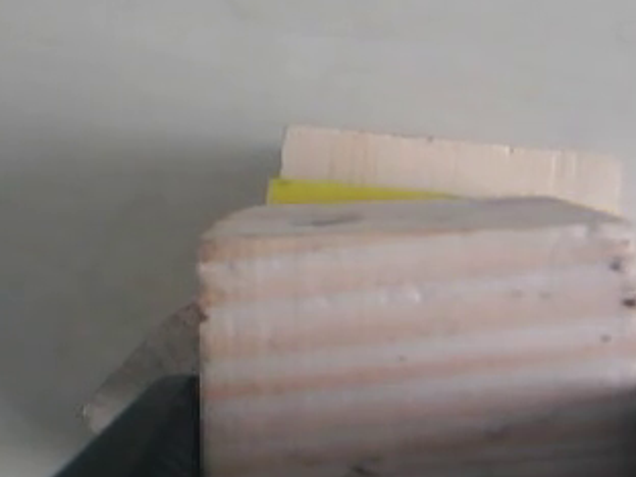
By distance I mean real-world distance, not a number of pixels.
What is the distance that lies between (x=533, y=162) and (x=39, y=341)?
0.607 feet

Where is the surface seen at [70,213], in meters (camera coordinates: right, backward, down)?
(-0.080, -0.338, -0.009)

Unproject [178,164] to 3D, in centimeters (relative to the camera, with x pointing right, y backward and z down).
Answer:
(-4.5, -33.1, -2.4)

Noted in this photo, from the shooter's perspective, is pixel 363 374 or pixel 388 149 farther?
pixel 388 149

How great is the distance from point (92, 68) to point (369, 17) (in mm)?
93

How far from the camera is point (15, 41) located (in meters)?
0.341

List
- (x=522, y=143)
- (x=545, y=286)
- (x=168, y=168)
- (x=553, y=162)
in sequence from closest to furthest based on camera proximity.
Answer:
(x=545, y=286) < (x=553, y=162) < (x=522, y=143) < (x=168, y=168)

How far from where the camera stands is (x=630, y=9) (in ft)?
1.001

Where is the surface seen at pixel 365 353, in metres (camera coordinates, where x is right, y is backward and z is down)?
(0.005, -0.107, 0.012)

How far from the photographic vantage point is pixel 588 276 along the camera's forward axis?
107 millimetres

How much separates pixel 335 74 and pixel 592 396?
22.7 centimetres

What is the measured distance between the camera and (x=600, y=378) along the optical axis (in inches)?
4.22

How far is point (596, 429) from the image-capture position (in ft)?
0.353

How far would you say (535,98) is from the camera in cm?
31.1

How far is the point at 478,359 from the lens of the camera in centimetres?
10.7

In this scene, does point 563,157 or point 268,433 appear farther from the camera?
point 563,157

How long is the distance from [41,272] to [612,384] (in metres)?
0.262

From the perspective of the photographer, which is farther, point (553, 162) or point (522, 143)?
point (522, 143)

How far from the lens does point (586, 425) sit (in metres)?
0.107

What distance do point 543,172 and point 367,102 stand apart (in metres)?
0.102

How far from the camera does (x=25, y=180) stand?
1.118 ft

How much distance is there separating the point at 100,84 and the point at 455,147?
14.9 centimetres

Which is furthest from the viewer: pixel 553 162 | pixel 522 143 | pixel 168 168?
pixel 168 168
